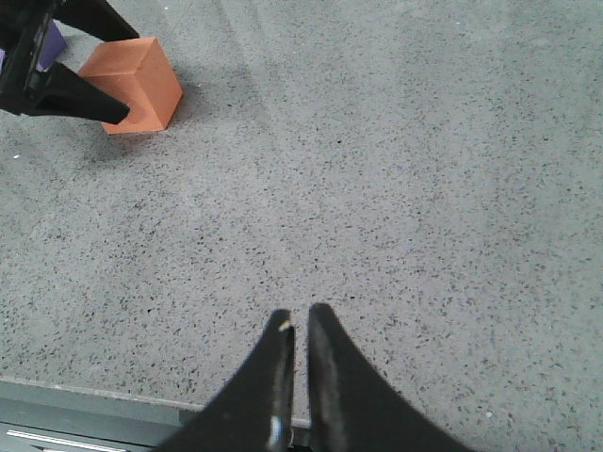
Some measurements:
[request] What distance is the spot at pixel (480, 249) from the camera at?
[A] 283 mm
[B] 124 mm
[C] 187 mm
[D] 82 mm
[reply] [A]
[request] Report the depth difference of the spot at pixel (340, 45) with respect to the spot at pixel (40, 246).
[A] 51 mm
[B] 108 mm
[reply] [B]
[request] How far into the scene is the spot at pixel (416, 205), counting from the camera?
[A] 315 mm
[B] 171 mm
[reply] [A]
